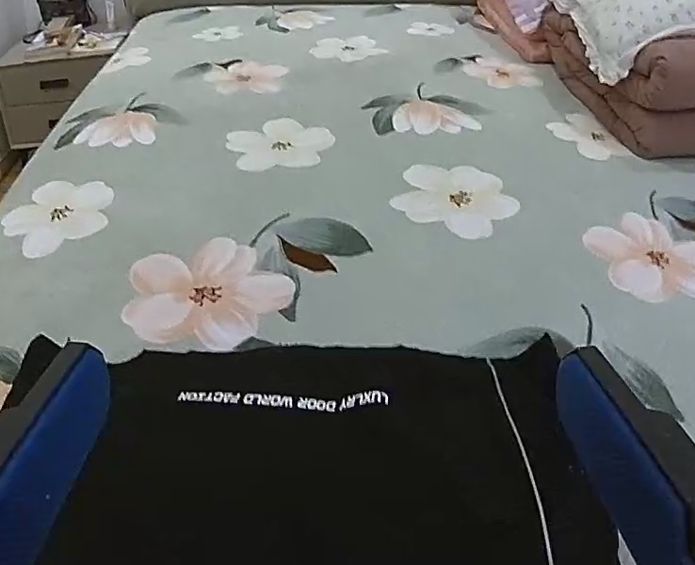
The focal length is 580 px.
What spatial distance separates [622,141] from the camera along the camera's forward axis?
1.019m

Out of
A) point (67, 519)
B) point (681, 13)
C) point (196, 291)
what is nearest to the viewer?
point (67, 519)

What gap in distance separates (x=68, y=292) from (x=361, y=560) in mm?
497

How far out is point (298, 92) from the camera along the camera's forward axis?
1170 mm

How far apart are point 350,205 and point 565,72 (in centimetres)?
74.8

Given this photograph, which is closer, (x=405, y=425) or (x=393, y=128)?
(x=405, y=425)

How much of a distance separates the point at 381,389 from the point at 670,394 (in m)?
0.329

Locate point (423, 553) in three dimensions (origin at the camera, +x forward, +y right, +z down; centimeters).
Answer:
(41.8, 5.9, 21.7)

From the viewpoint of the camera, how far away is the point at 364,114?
43.07 inches

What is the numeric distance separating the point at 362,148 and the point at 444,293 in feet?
1.258

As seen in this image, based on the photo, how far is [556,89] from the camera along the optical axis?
3.985 ft

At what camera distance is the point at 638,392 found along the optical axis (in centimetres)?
57.1

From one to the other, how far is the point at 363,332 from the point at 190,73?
0.891 m

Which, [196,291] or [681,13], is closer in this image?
[196,291]

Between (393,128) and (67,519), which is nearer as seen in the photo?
(67,519)

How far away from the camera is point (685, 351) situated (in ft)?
2.001

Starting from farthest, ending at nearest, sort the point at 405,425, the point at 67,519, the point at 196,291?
the point at 196,291 → the point at 405,425 → the point at 67,519

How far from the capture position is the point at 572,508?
43.8 centimetres

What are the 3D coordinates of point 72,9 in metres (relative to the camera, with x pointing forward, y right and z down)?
(1.759, -1.021, -0.962)

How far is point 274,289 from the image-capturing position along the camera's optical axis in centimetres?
71.4

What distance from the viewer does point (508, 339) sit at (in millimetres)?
651

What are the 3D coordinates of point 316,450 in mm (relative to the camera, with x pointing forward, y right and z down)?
(484, -26, 146)

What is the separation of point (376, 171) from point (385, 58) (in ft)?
1.757
